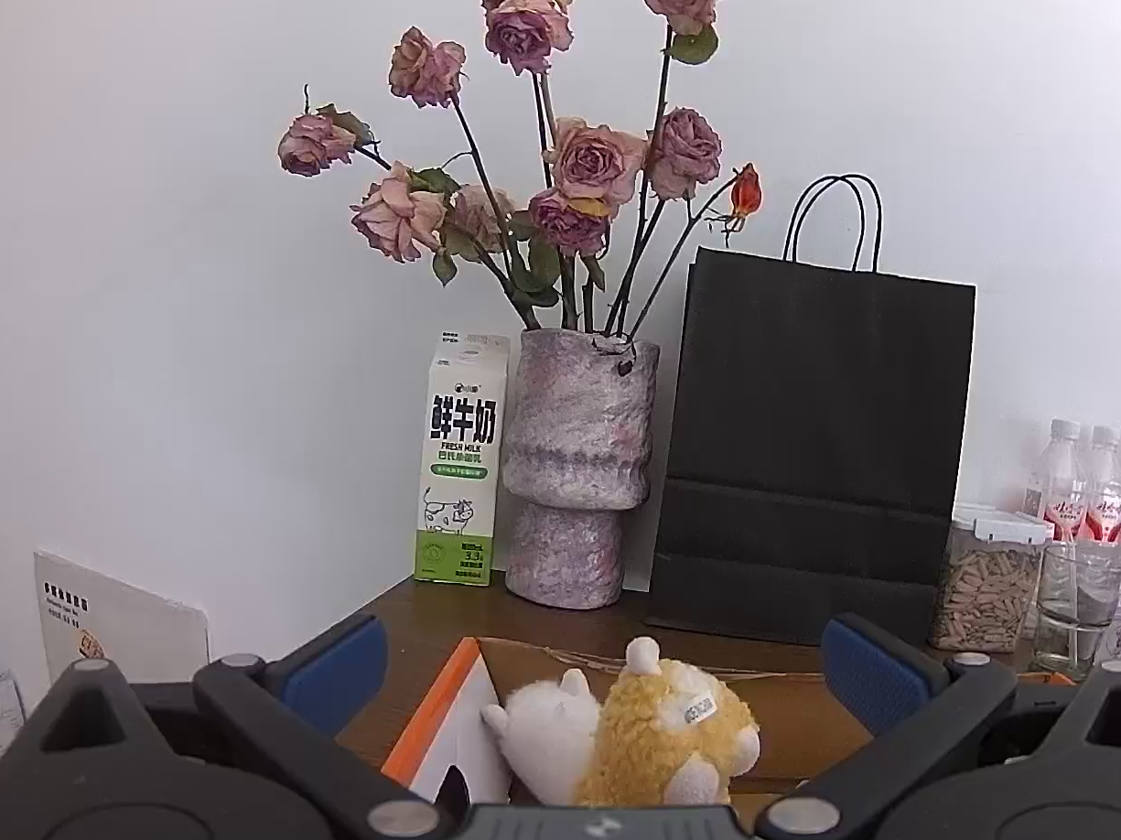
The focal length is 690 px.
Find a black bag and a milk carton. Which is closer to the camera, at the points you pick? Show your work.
Black bag: pixel (813, 452), depth ≈ 56.0 cm
Milk carton: pixel (464, 461), depth ≈ 61.7 cm
Compare the depths: 56.0 < 61.7
Answer: black bag
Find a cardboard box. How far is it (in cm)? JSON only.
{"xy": [436, 722], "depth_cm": 24.3}
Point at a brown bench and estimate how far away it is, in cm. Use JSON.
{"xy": [418, 617], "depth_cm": 53.9}
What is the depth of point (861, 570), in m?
0.554
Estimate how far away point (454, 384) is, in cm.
61.2
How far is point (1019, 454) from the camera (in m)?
0.634
